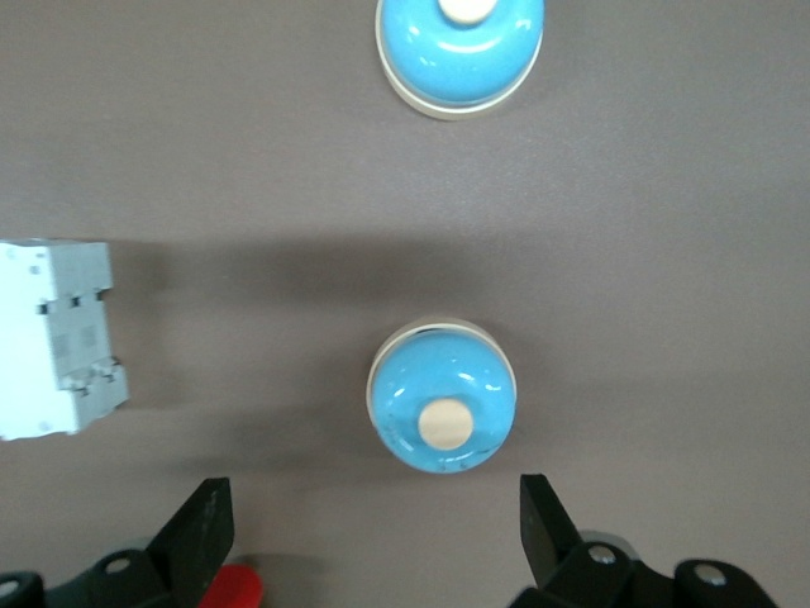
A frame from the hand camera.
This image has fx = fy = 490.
shift to point the gripper at the white circuit breaker at (63,380) = left 5 inches, then up 1 inch
